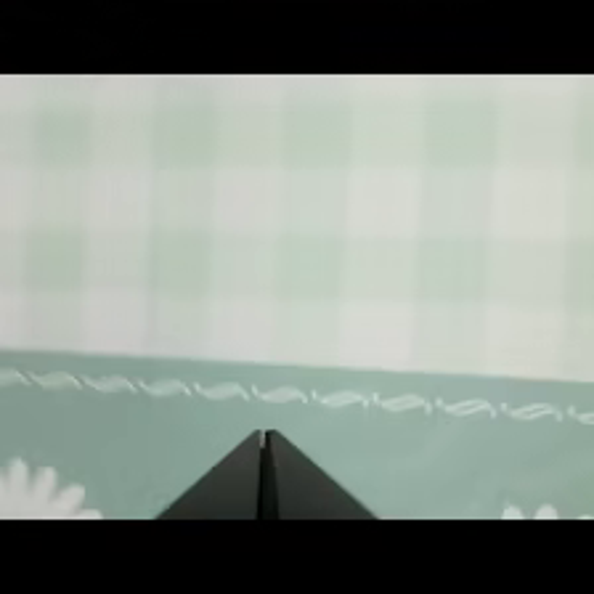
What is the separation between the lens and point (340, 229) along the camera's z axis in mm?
356

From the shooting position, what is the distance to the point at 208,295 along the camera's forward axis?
1.219 feet

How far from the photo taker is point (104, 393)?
0.39 m

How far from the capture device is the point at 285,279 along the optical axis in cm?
36.3

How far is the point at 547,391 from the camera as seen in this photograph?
13.49 inches

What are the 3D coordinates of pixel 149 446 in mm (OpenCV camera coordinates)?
(-68, 73, 382)

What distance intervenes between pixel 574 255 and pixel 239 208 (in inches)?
7.47

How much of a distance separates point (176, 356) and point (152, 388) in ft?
0.09

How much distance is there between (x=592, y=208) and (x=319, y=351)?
16.7 cm

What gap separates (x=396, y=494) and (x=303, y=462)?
21.6 cm

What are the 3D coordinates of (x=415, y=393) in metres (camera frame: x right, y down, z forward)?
(0.092, 0.037, 0.355)

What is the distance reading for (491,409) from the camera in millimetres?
348

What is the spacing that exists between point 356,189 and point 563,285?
4.97 inches

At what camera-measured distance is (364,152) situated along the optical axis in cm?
35.0

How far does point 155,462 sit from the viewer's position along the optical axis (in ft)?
1.25

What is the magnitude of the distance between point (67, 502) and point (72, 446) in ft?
0.12

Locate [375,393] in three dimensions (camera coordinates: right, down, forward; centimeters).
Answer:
(6.9, 3.8, 35.8)

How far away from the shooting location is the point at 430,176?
345 millimetres
